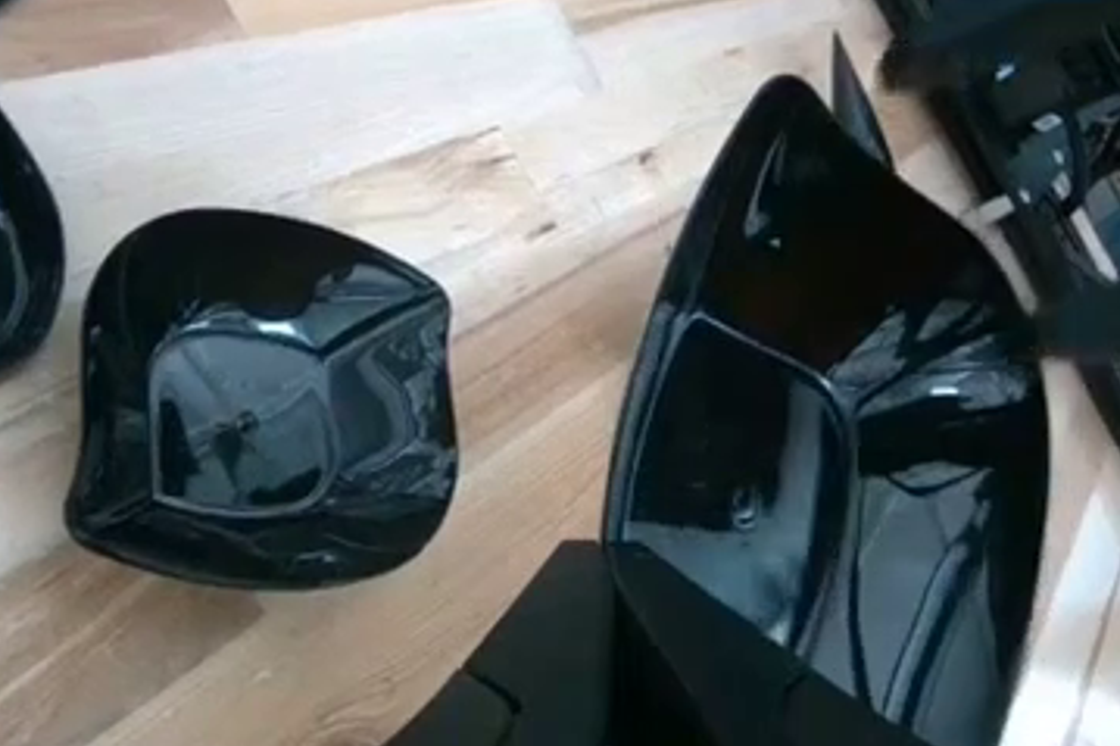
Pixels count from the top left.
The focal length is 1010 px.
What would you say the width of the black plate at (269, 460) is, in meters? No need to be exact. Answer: A gripper closing on the black plate at (269, 460) needs an opening of about 0.08 meters.
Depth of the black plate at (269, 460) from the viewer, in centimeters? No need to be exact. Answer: The distance from the camera to the black plate at (269, 460) is 22 centimeters.
